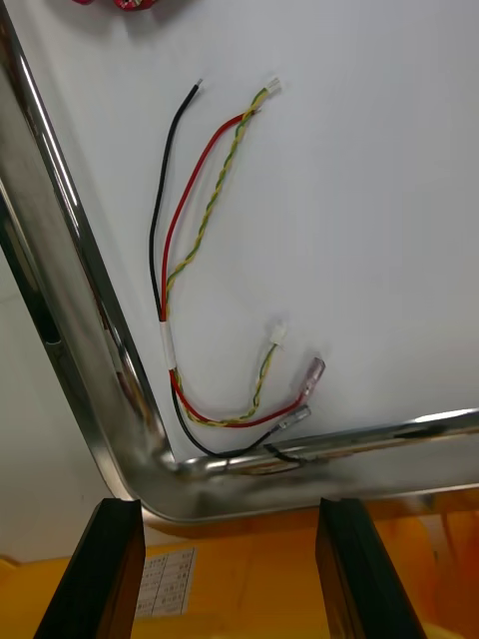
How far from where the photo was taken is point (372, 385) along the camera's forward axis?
0.17 metres

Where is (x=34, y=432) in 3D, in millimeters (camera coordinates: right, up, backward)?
(-113, -66, -226)

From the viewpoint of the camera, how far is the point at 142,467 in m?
0.19

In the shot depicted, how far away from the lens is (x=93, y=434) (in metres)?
0.18

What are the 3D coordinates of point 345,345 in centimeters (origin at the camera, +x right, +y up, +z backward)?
(5.0, -1.2, -17.3)

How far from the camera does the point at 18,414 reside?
0.735 feet

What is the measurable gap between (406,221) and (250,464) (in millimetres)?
131

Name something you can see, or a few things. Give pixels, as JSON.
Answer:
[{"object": "cable", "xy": [198, 241]}]

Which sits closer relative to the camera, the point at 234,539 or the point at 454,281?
the point at 454,281

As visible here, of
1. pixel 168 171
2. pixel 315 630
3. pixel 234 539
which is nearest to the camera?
pixel 315 630

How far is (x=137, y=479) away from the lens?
0.19 metres

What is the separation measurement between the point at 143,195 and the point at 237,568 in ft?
0.59

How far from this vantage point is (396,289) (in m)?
0.16

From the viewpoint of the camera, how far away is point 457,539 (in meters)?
0.18

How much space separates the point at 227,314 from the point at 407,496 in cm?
10.5

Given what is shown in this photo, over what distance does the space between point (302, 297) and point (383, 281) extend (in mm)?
34

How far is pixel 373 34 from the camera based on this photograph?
0.14m

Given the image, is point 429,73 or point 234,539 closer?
point 429,73
